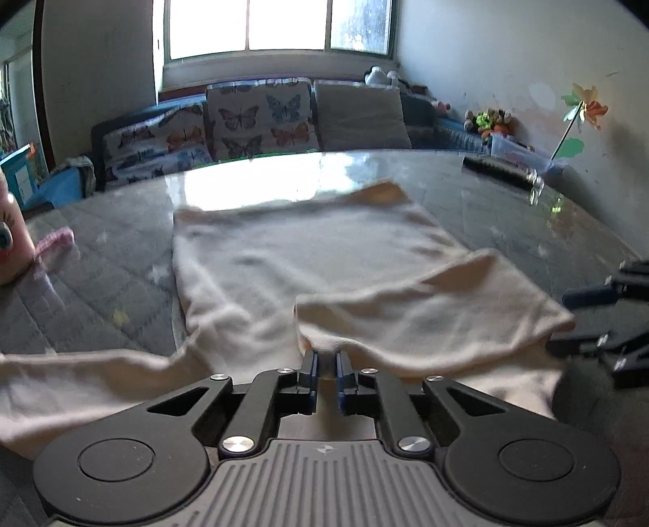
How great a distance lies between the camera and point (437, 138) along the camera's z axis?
74.50 inches

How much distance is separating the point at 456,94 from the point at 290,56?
1.351 meters

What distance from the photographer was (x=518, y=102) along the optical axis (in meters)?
1.332

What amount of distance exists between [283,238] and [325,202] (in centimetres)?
9.0

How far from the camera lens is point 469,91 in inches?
65.57

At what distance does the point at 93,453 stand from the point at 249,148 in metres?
1.684

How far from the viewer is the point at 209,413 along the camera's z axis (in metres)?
0.074

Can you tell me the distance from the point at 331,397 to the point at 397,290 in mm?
102

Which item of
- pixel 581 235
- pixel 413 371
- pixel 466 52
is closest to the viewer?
pixel 413 371

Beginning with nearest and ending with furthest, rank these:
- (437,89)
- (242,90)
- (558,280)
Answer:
(558,280)
(242,90)
(437,89)

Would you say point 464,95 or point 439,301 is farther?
point 464,95

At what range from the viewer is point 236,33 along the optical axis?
67.53 inches

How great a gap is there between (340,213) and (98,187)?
1531 mm

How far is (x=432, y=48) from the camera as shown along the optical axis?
1778 millimetres

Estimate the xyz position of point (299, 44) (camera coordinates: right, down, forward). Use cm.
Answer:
(-23.8, -204.6, 195.7)

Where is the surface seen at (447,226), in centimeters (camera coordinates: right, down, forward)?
(14.5, -7.0, 33.9)

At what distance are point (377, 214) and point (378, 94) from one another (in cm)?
171.5

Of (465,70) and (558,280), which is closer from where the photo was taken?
(558,280)

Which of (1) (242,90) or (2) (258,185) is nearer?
(2) (258,185)

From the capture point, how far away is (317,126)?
5.343 ft

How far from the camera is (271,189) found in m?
0.392

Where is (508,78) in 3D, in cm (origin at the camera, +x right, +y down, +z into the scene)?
(115.3, -131.8, 131.9)

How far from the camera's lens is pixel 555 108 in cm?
110.7
